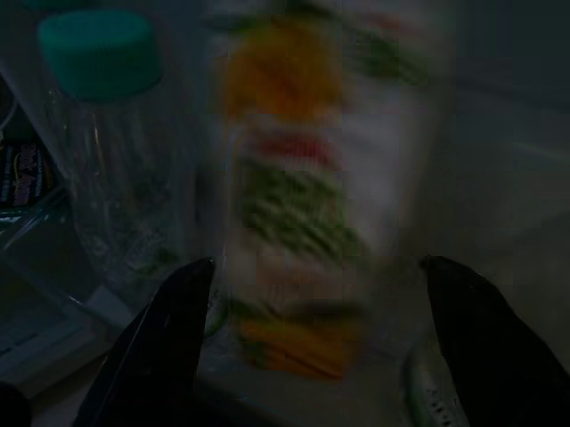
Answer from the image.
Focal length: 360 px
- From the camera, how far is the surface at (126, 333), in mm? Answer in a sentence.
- From the lens, the surface at (126, 333) is about 76 millimeters away.
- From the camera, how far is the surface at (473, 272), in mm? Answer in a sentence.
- From the lens, the surface at (473, 272) is about 86 millimeters away.
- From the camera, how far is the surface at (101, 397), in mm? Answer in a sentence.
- From the lens, the surface at (101, 397) is about 64 millimeters away.
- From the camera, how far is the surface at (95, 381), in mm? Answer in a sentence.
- From the lens, the surface at (95, 381) is about 70 millimeters away.
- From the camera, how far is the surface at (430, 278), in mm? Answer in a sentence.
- From the lens, the surface at (430, 278) is about 96 millimeters away.
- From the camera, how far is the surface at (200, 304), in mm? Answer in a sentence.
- From the lens, the surface at (200, 304) is about 97 millimeters away.
